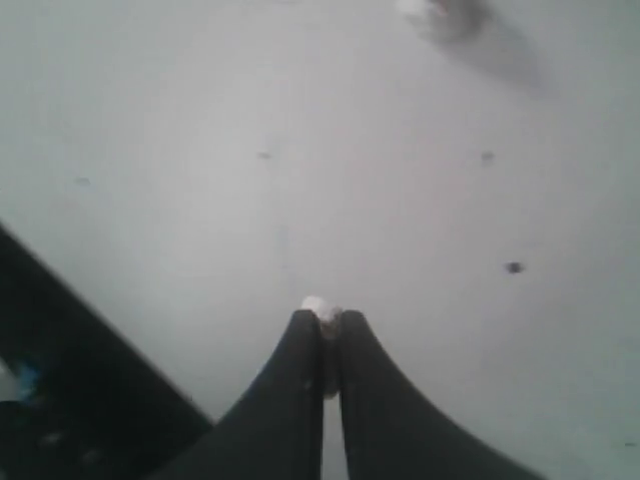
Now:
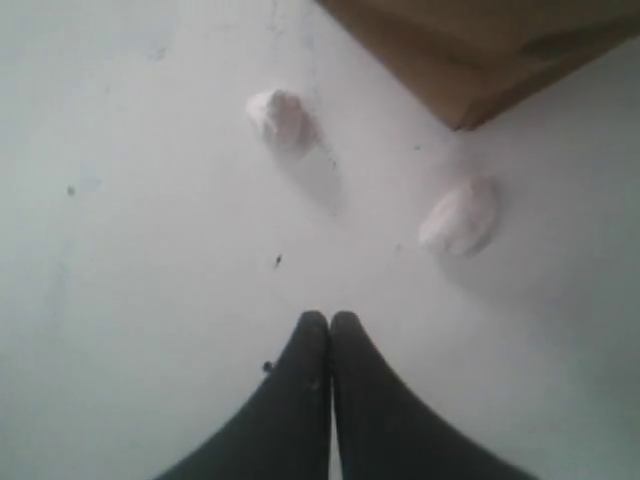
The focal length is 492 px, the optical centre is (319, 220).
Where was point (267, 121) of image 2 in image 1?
[429, 6]
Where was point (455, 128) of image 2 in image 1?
out of view
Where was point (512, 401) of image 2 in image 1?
out of view
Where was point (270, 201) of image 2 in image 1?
[452, 100]
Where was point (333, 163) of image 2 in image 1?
[516, 31]
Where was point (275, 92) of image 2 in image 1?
out of view
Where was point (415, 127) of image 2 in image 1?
out of view
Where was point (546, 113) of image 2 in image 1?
out of view
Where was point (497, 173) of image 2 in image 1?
out of view
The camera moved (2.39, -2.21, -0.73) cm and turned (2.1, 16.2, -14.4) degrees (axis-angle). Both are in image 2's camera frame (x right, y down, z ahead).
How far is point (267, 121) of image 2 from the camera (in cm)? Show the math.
In image 1: (429, 6)
Lens distortion: small
Without the rotation = (429, 6) rotated by (-2.1, -16.2, 14.4) degrees = (334, 49)
Parallax in y = 49 − 121 = -72 px
Pixels from centre = 49 − 220 = -171 px
Depth = (focal length × move down − pixels from centre × move ahead) / parallax = (492 × (-2.21) − (-171) × (-0.73)) / (-72) = (-1087.32 − 124.83) / (-72) = -1212.15 / (-72) = 16.8 cm
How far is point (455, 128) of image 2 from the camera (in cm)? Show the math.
In image 1: out of view, so can't triangulate
Estimated depth ≈ 17.0 cm
